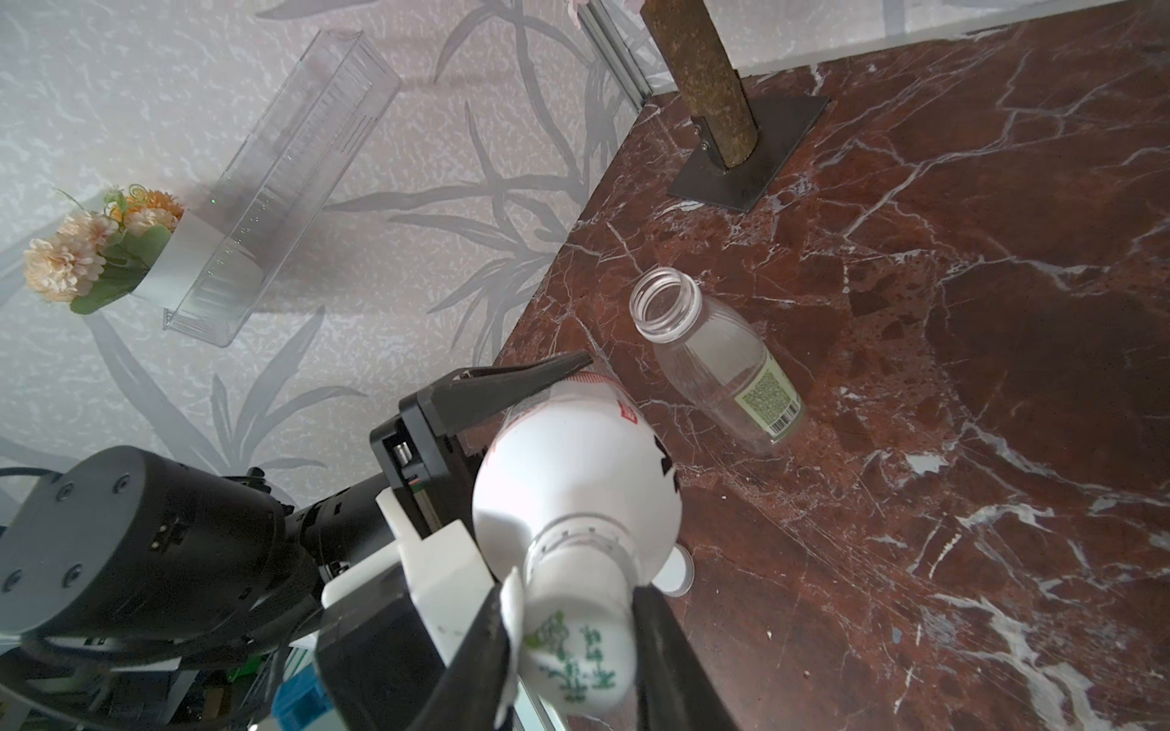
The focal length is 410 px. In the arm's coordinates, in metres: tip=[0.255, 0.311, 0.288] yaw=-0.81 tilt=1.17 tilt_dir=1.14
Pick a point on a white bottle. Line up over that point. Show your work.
White bottle: pixel (574, 501)
Where the gripper would land: (574, 602)
Gap right in the image ≈ -0.007 m
Gap up in the image ≈ 0.026 m
Image right, in the arm's axes = (cos(yaw), sin(yaw)) = (cos(-0.81), sin(-0.81)) = (0.689, -0.724)
Image up, in the arm's axes = (-sin(yaw), cos(yaw)) = (0.724, 0.689)
Move = gap right × image right + gap up × image up = -0.007 × (0.689, -0.724) + 0.026 × (0.724, 0.689) = (0.014, 0.023) m
New position = tip + move = (0.255, 0.311) + (0.014, 0.023) = (0.269, 0.334) m
Length of the move = √(0.014² + 0.023²) = 0.027 m
Already lined up (within 0.02 m)? 0.027 ≥ 0.02, so no
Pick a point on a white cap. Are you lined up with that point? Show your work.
White cap: pixel (579, 656)
Where the gripper would land: (574, 602)
Gap right in the image ≈ 0.010 m
Gap up in the image ≈ -0.010 m
Image right, in the arm's axes = (cos(yaw), sin(yaw)) = (cos(-0.81), sin(-0.81)) = (0.689, -0.724)
Image up, in the arm's axes = (-sin(yaw), cos(yaw)) = (0.724, 0.689)
Move = gap right × image right + gap up × image up = 0.010 × (0.689, -0.724) + (-0.010) × (0.724, 0.689) = (0.000, -0.014) m
New position = tip + move = (0.255, 0.311) + (0.000, -0.014) = (0.255, 0.297) m
Length of the move = √(0.000² + (-0.014)²) = 0.014 m
Lined up (within 0.02 m)? 0.014 < 0.02, so yes
